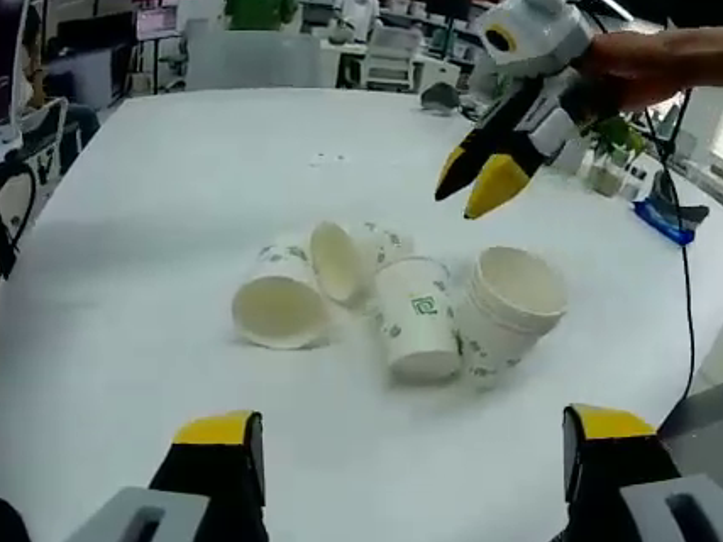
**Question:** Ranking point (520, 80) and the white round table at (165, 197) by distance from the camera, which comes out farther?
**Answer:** white round table at (165, 197)

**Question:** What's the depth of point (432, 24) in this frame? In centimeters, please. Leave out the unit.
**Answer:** 421.1

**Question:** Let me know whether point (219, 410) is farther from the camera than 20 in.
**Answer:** no

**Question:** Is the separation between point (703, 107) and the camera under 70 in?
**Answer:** no

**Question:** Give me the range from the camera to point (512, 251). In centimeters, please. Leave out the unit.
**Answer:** 25.5

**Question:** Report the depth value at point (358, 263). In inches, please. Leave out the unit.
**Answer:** 12.0

